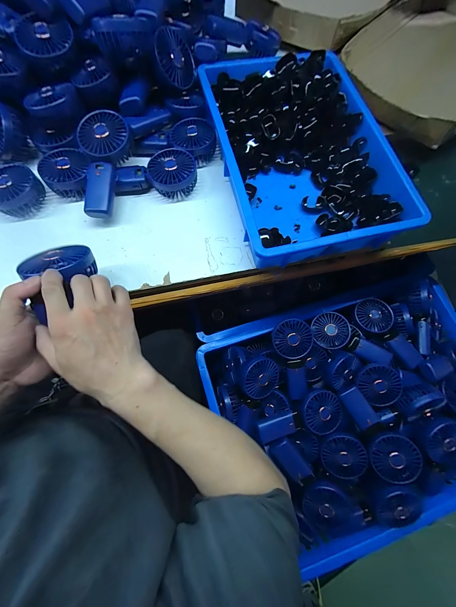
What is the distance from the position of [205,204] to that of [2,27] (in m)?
0.43

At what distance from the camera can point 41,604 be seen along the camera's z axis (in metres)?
0.14

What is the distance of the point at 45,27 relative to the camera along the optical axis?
0.39 meters

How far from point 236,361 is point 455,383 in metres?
0.50

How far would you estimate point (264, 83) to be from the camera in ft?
1.60

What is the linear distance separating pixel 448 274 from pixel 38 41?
6.516ft

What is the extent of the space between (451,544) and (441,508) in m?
0.15

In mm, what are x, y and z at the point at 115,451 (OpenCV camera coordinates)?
(-136, 179, 298)

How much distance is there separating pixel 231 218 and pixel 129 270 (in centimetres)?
20.7

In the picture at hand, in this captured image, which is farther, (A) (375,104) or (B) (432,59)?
(B) (432,59)

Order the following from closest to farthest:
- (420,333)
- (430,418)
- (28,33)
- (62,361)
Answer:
(62,361) → (28,33) → (430,418) → (420,333)

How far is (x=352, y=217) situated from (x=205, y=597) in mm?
509

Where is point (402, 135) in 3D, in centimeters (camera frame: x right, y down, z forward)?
(39.2, -37.8, 55.2)

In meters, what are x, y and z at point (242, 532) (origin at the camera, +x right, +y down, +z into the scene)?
(0.012, 0.190, 0.204)

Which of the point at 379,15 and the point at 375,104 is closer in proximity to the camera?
the point at 375,104

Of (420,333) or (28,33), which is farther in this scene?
(420,333)

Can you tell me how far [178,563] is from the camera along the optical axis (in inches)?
7.14

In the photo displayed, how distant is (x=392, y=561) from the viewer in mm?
570

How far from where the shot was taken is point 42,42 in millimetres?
400

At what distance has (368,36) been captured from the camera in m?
0.63

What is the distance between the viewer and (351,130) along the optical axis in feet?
1.56

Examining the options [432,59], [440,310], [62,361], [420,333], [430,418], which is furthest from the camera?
[432,59]

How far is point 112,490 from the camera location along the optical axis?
235 mm
